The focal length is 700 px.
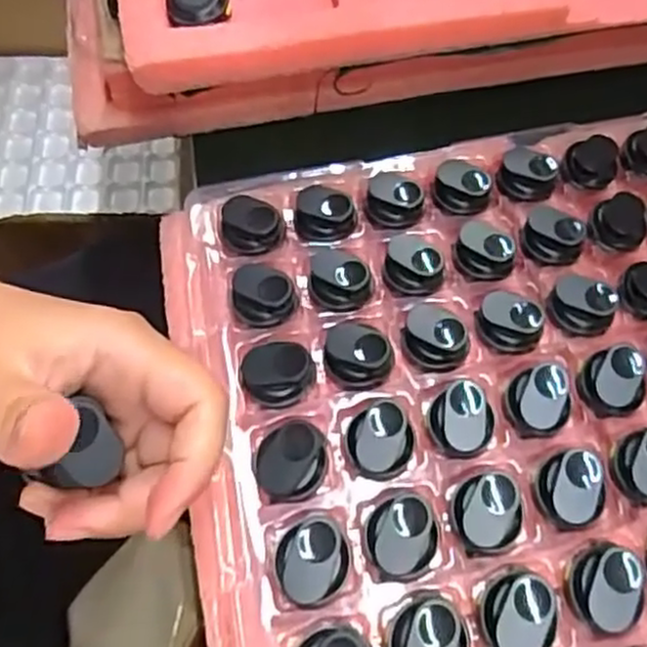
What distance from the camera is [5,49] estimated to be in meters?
0.91

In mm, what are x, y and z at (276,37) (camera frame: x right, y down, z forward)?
(-21, -132, 304)

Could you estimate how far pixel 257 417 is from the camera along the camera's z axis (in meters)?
0.31

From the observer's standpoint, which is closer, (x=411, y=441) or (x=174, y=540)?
(x=411, y=441)

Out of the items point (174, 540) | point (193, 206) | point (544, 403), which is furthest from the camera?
point (174, 540)

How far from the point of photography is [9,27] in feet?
2.85

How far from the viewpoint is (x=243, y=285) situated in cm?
32.3

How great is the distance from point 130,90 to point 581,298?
0.25m

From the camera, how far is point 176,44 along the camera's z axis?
0.30 m

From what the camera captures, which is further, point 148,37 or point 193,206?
point 193,206

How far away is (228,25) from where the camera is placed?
0.31 meters

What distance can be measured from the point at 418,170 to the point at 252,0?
120 millimetres

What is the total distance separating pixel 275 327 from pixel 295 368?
26mm

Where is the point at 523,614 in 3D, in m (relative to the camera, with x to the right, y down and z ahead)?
(0.075, 0.103, 0.273)

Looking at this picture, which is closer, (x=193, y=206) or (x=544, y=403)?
(x=544, y=403)

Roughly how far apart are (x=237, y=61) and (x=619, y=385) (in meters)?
0.22

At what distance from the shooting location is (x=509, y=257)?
321 millimetres

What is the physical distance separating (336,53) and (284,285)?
0.371ft

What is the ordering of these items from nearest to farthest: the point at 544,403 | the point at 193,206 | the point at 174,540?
the point at 544,403, the point at 193,206, the point at 174,540

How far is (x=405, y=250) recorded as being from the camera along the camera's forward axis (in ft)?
1.07

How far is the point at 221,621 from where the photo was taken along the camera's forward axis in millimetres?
291

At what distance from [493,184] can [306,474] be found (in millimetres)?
168

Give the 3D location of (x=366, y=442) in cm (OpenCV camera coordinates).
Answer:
(1.9, 4.5, 29.7)
